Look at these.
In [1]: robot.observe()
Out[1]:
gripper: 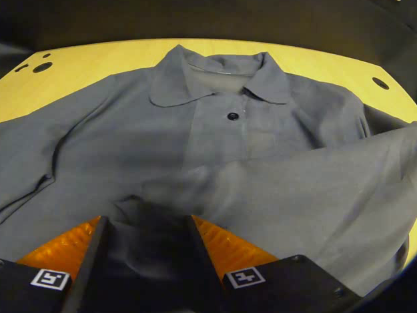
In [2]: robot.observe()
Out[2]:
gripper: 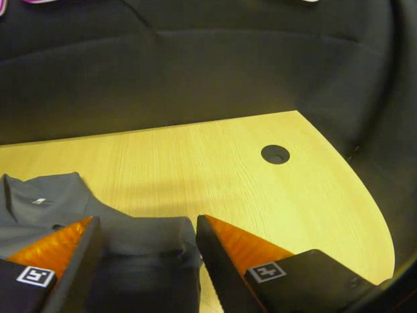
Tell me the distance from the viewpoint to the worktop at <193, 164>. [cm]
37.2
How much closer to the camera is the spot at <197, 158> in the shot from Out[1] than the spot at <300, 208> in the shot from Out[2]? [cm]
7.9
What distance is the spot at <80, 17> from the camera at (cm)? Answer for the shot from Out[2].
19.0
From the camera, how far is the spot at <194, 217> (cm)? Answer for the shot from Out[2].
29.3
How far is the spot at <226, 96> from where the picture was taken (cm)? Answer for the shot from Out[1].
29.9
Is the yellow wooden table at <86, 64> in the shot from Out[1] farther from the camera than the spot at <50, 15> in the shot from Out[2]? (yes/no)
Yes
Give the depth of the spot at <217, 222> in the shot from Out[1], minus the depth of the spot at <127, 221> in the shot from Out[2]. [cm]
-8.2
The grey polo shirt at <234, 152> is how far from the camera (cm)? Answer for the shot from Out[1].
22.9
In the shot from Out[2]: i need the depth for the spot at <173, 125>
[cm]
44.1
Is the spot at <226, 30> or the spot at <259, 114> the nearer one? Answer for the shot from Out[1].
spot at <259, 114>
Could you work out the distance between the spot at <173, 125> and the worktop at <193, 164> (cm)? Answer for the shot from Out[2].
12.3
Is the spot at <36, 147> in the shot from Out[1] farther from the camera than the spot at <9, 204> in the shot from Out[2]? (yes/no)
No
